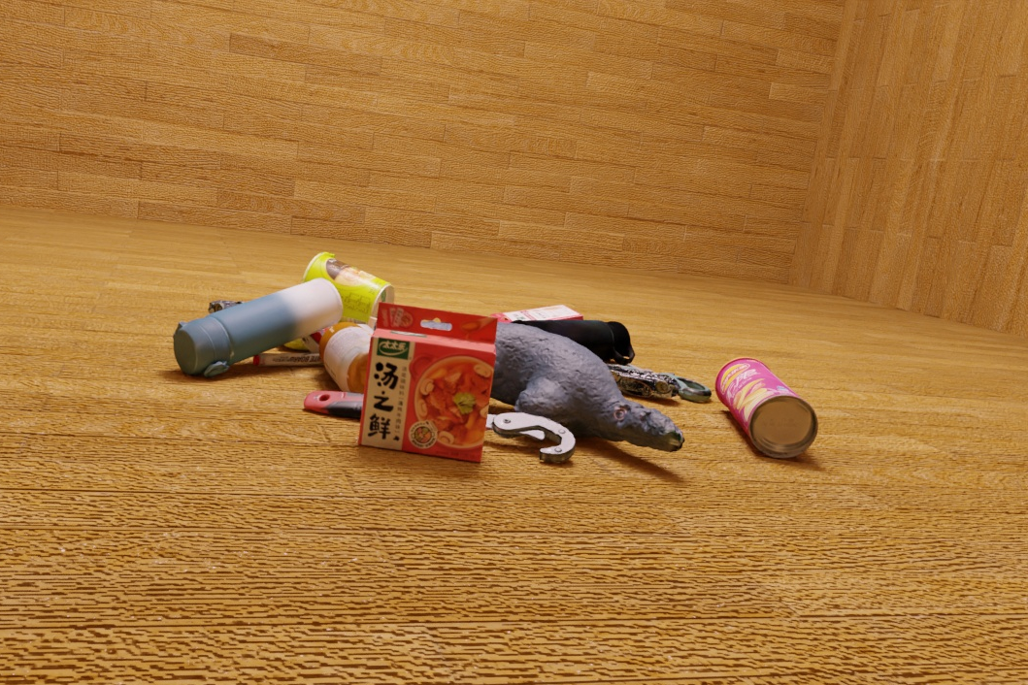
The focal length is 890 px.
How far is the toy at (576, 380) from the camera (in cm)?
94.2
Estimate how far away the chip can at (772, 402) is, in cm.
102.2
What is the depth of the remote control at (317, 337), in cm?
116.5
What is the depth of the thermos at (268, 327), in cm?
104.1
